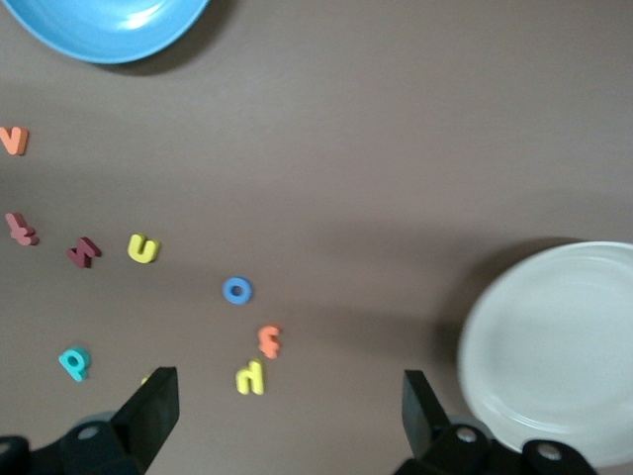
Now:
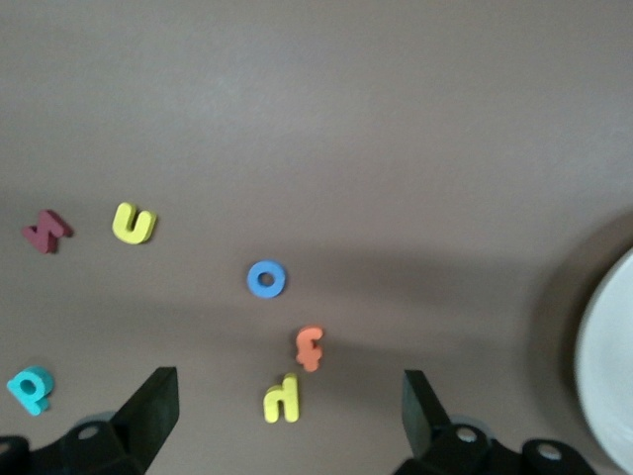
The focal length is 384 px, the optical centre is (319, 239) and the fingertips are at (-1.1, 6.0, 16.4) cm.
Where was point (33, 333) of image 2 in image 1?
[75, 324]
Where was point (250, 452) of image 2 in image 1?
[229, 415]
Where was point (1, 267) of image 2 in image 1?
[53, 277]
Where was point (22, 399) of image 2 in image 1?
[69, 369]
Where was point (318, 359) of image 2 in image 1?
[276, 349]
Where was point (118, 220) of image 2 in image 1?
[132, 246]
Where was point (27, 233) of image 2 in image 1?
[69, 253]
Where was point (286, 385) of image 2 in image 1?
[253, 368]
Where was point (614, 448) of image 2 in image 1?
[485, 415]
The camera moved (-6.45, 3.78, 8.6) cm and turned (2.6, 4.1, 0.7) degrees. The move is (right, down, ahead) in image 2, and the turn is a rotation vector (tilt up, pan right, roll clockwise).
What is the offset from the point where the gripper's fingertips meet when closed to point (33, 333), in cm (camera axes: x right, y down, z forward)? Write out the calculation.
Match in image 1: (75, 324)
Lens distortion: small
Corrected for the turn = (75, 324) rotated by (-2.6, -4.1, -0.7) degrees = (33, 351)
Disparity in y = 351 - 333 = 18 px
Pixels from centre = 351 - 239 = 112 px
Depth = (focal length * move down - pixels from centre * move ahead) / disparity = (384 * 3.78 - 112 * 8.6) / 18 = (1451.52 - 963.2) / 18 = 488.32 / 18 = 27.1 cm
Right of the camera: about -20.4 cm
Down from the camera: about 6.8 cm
From the fingertips = (right, down, depth) - fingertips = (-20.4, 6.8, 27.1) - (-1.1, 6.0, 16.4) = (-19.3, 0.8, 10.7) cm
Between the fingers? no
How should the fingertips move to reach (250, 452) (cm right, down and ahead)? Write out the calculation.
Match in image 1: (229, 415)
Lens distortion: small
Corrected for the turn = (229, 415) rotated by (-2.6, -4.1, -0.7) degrees = (199, 442)
Disparity in x = 199 - 250 = -51 px
Pixels from centre = 199 - 319 = -120 px
Depth = (focal length * move right - pixels from centre * move ahead) / disparity = (384 * (-6.45) - (-120) * 8.6) / (-51) = (-2476.8 - (-1032)) / (-51) = -1444.8 / (-51) = 28.3 cm
Right of the camera: about -5.1 cm
Down from the camera: about 15.9 cm
From the fingertips = (right, down, depth) - fingertips = (-5.1, 15.9, 28.3) - (-1.1, 6.0, 16.4) = (-4.0, 9.9, 11.9) cm
Between the fingers? no
